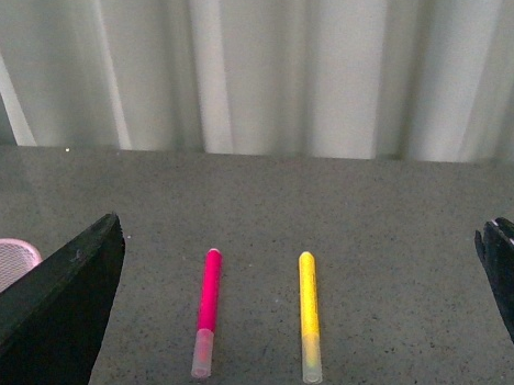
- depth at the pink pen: 458mm
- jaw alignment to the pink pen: left 56mm / down 277mm
